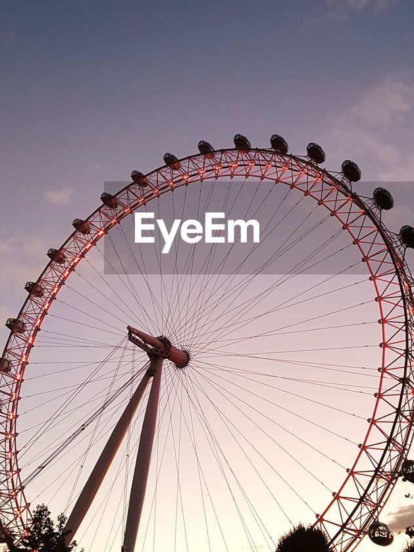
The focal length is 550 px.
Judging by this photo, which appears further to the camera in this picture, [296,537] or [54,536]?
[296,537]

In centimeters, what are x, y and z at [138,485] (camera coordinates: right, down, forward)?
(-388, 1174, 3198)

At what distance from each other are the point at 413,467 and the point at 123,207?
26.9m

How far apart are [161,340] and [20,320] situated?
13.9m

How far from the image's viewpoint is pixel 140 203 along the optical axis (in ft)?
140

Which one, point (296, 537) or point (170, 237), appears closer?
point (170, 237)

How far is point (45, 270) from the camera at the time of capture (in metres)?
44.4

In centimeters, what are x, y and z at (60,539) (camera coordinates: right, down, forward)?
(-781, 1397, 3042)

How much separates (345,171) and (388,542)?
2183 centimetres

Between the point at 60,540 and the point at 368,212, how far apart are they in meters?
26.3

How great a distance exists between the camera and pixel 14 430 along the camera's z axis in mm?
42575

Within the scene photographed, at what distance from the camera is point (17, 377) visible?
4345cm

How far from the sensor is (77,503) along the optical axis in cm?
3436

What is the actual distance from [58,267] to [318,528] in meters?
28.1

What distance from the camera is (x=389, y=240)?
34.5m

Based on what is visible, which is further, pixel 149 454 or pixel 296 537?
pixel 296 537

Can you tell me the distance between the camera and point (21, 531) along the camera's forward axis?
39.3 m

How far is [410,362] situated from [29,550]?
22.8 m

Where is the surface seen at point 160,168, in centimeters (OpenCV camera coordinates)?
(-361, -848, 4217)

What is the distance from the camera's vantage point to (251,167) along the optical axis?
1564 inches

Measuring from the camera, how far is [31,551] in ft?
96.3
